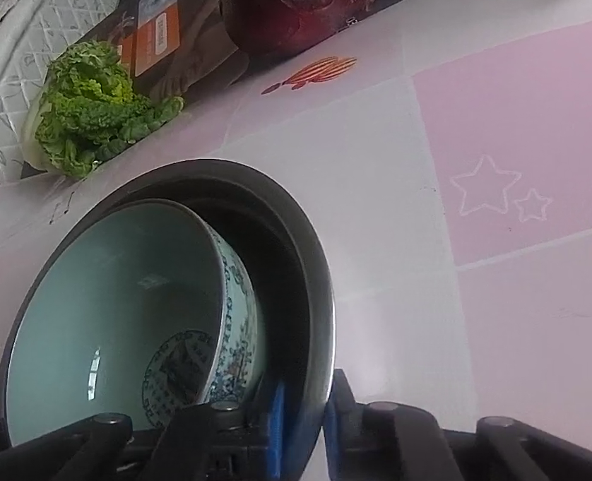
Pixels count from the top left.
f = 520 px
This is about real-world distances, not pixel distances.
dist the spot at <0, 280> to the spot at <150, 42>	305 millimetres
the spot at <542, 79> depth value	196 millimetres
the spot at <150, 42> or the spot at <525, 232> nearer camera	the spot at <525, 232>
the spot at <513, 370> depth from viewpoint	154 millimetres
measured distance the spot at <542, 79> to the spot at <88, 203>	274 millimetres
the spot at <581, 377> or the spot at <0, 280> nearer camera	the spot at <581, 377>
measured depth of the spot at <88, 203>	327 millimetres
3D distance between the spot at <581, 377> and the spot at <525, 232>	55 millimetres
